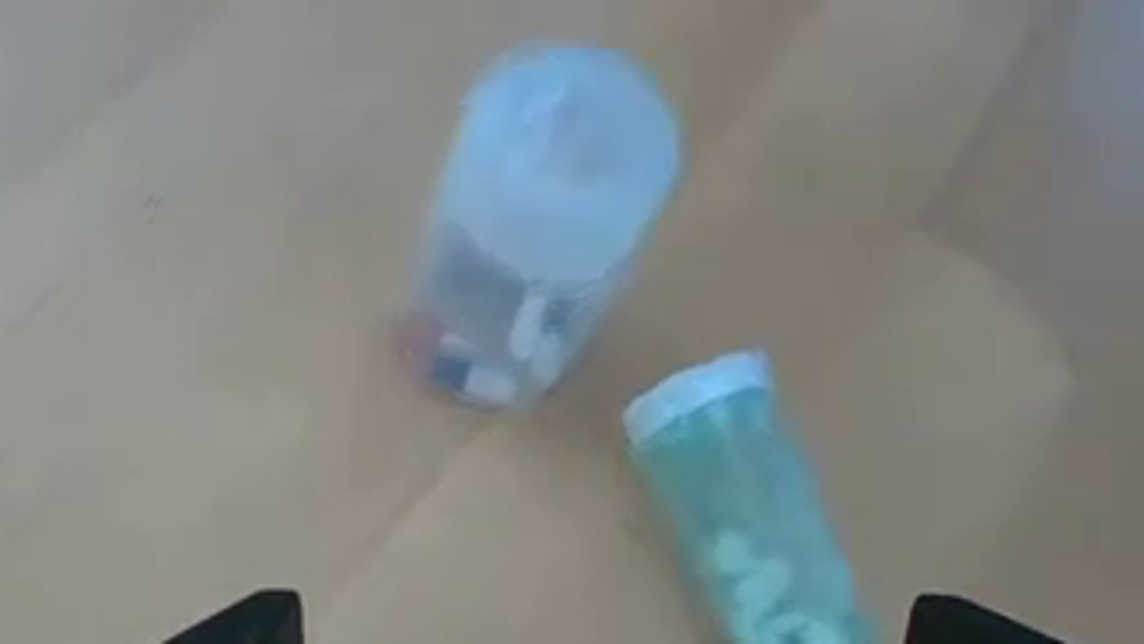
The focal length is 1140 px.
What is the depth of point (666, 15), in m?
0.26
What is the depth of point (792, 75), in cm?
26.4
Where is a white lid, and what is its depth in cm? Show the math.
Location: (736, 372)
Edge pixels: (625, 421), (767, 361)
Size in pixels = √((767 - 625)² + (421 - 361)²) = 154 px
Actual size ≈ 2.8 cm
Depth = focal length · actual size / size in pixels = 1140 · 2.8 / 154 = 20.7 cm
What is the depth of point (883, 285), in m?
0.25
